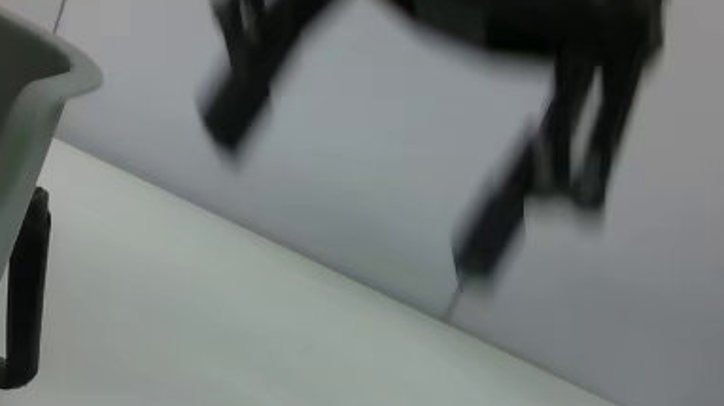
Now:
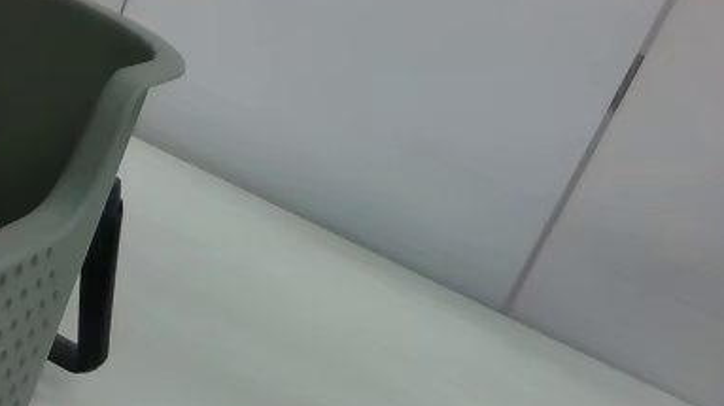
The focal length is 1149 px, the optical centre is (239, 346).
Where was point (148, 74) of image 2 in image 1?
[63, 86]
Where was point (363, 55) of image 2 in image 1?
[302, 65]
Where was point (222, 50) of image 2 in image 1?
[160, 59]
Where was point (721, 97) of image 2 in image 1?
[654, 107]
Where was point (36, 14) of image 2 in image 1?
out of view
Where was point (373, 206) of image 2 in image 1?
[314, 216]
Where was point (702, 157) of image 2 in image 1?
[636, 166]
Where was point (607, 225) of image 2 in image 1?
[545, 234]
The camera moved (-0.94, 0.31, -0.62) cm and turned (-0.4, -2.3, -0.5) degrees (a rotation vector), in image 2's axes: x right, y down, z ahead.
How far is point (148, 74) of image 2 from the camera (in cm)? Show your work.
Same point in image 1: (63, 86)
Lens distortion: small
With the camera's turn undone = (63, 86) rotated by (0.4, 2.3, 0.5) degrees = (112, 78)
Disparity in x = 112 − 148 = -36 px
Pixels from centre = 112 − 239 = -127 px
Depth = (focal length × move right − pixels from centre × move ahead) ÷ disparity = (1149 × (-0.94) − (-127) × (-0.62)) ÷ (-36) = (-1080.06 − 78.74) ÷ (-36) = -1158.8 ÷ (-36) = 32.2 cm
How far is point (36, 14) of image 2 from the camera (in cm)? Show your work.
Same point in image 1: out of view, so can't triangulate
Depth ≈ 37.9 cm
